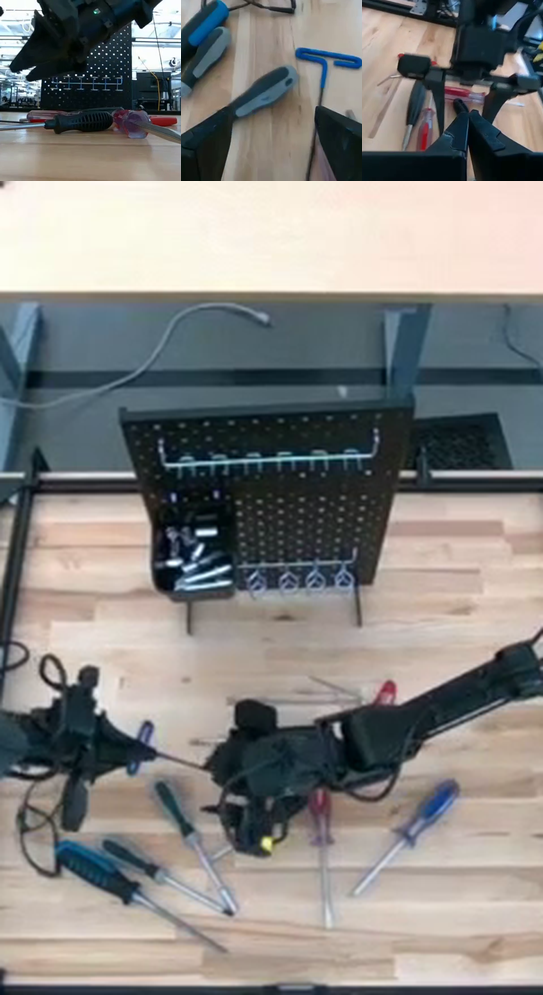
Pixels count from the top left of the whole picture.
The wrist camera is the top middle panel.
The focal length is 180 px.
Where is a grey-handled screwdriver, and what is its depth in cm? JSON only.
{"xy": [265, 91], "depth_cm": 17.4}
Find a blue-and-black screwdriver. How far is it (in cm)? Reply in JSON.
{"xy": [190, 34], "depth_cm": 21.6}
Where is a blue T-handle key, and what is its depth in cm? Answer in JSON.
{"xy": [323, 74], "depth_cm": 20.6}
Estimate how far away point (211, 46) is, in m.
0.211
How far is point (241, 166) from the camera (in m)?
0.162
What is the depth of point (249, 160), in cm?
16.4
